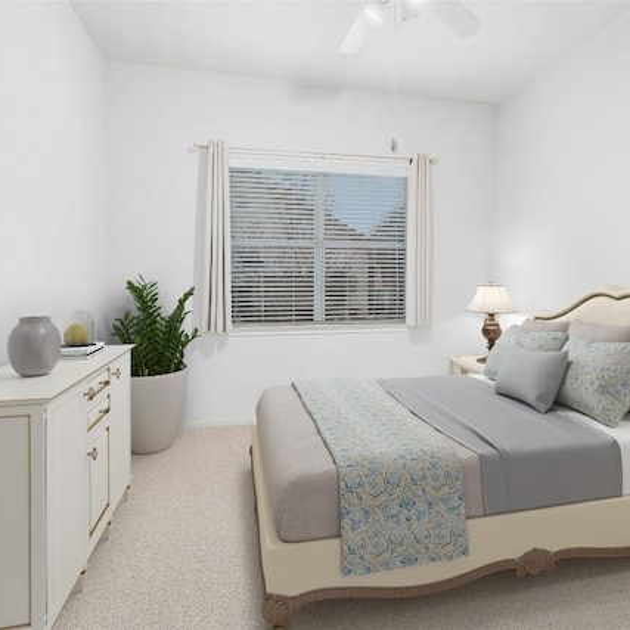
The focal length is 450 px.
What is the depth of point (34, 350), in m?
1.75
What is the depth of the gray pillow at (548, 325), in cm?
304.9
